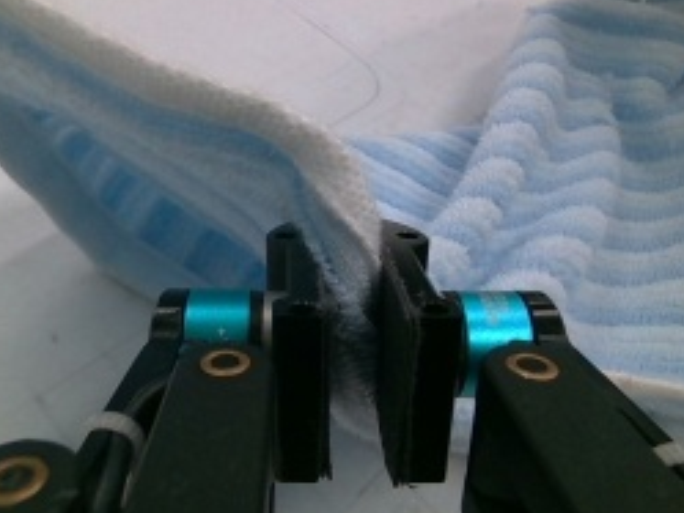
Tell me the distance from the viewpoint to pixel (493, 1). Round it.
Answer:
0.37 m.
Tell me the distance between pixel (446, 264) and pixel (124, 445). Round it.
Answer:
0.14 m.
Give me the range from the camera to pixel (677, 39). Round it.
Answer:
0.30 m.
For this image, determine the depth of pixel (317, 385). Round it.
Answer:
0.08 m.
